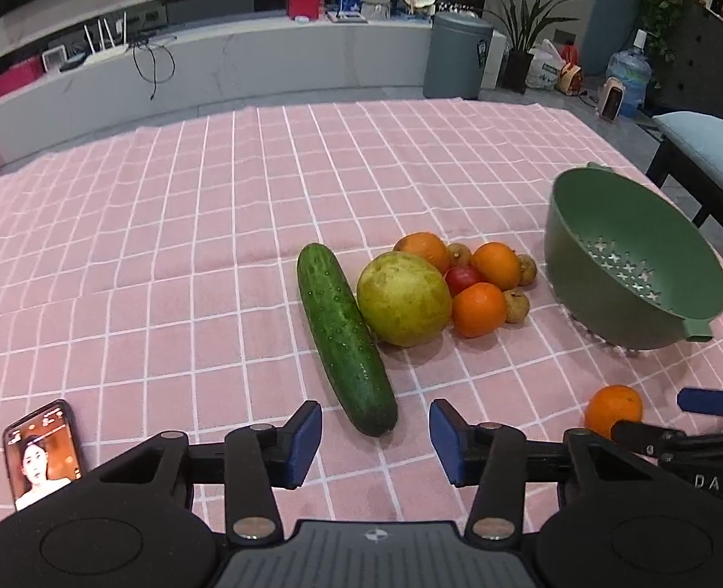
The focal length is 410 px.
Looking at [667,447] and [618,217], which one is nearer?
[667,447]

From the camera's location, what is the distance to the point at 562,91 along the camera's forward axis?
1.965 metres

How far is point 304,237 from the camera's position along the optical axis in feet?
1.203

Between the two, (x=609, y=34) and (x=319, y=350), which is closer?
(x=319, y=350)

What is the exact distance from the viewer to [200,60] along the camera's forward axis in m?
1.354

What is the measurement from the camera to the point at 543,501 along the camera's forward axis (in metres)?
0.221

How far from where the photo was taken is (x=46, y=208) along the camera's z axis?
1.296 feet

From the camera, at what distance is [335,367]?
25.0cm

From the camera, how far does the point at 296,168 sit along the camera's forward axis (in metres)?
0.448

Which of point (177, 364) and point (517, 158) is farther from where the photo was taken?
point (517, 158)

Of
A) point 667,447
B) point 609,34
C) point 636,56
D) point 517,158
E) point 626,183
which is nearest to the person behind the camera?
point 667,447

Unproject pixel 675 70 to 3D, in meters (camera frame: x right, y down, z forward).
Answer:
(2.065, -1.533, 1.769)

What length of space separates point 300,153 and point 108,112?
147.2cm

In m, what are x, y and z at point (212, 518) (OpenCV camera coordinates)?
(-0.091, 0.134, 0.206)

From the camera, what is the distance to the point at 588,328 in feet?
0.987

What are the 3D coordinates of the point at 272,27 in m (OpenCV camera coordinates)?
(-0.367, -1.081, 1.359)

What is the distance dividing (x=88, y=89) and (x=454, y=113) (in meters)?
1.558

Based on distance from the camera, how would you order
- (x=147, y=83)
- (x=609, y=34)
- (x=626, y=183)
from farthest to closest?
(x=609, y=34)
(x=147, y=83)
(x=626, y=183)

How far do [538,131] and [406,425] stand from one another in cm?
54.4

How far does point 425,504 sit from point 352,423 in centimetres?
6.9

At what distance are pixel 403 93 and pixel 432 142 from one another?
1328 millimetres

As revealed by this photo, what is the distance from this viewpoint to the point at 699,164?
1.730 feet

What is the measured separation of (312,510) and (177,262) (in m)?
0.242
